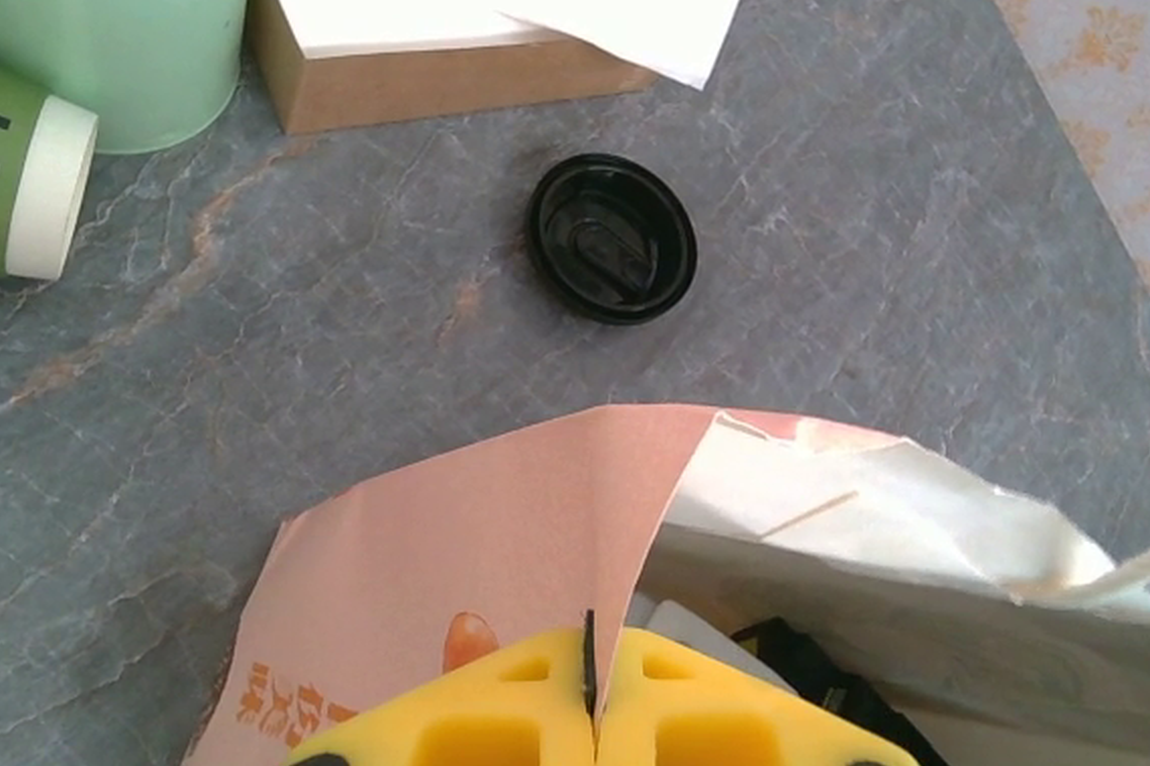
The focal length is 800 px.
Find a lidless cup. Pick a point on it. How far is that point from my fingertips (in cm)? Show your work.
Where the fingertips would meet: at (594, 670), depth ≈ 9.4 cm
Lidless cup: at (9, 164), depth ≈ 24.1 cm
Forward = object depth - fingertip depth = 24.1 - 9.4 = 14.7 cm
Right of the fingertips ≈ -17.7 cm
Down from the fingertips ≈ -9.9 cm
Total distance = √(forward² + right² + down²) = √(14.7² + (-17.7)² + (-9.9)²) = 25.0 cm
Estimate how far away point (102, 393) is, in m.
0.293
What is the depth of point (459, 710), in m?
0.072
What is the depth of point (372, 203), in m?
0.361
